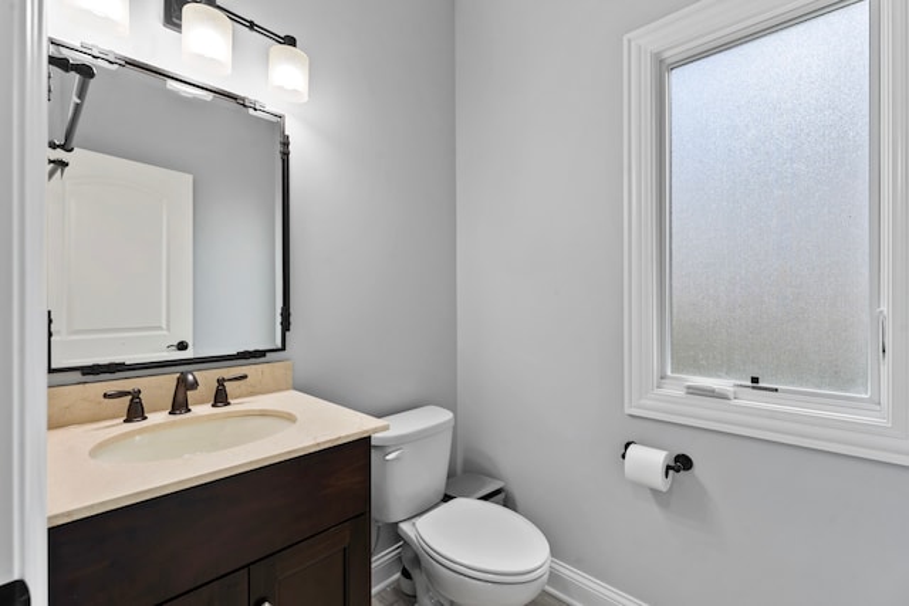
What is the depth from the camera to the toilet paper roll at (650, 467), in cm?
143.2
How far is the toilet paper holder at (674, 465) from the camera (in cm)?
143.3
